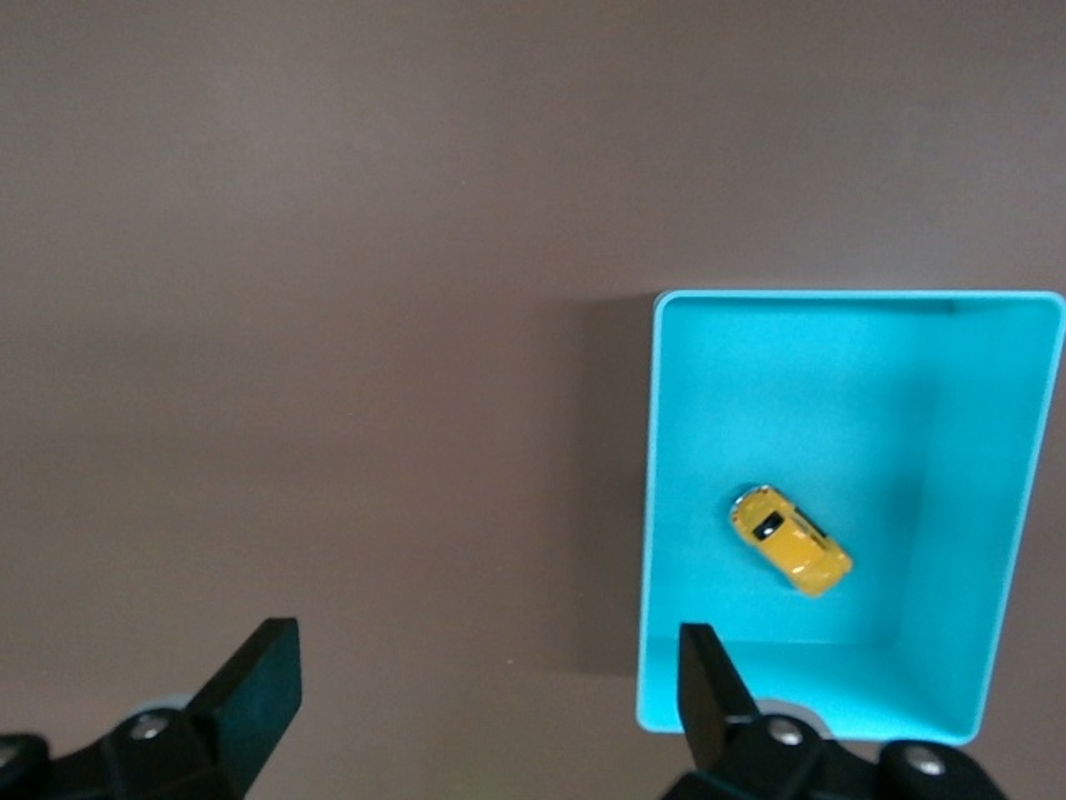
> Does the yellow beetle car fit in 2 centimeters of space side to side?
No
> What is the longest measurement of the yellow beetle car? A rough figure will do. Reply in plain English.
About 10 centimeters, I think.
